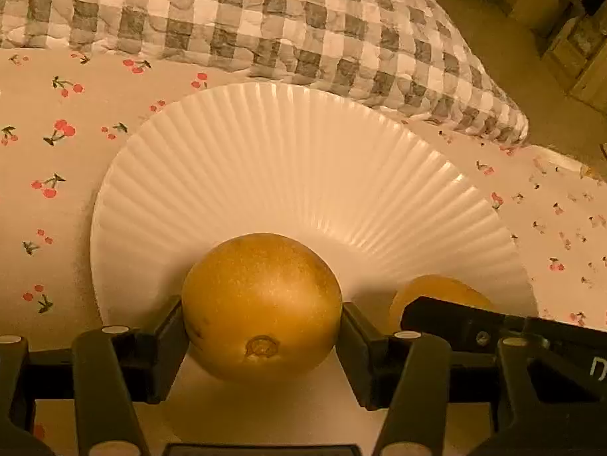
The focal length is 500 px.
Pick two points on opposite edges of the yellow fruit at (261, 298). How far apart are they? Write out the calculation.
Actual size: about 4.4 cm
Endpoints: (249, 234), (277, 383)
Size in pixels = sqrt((277 - 249)^2 + (383 - 234)^2) = 152 px
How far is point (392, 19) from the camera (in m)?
0.353
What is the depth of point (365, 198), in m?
0.266
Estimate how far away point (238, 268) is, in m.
0.136
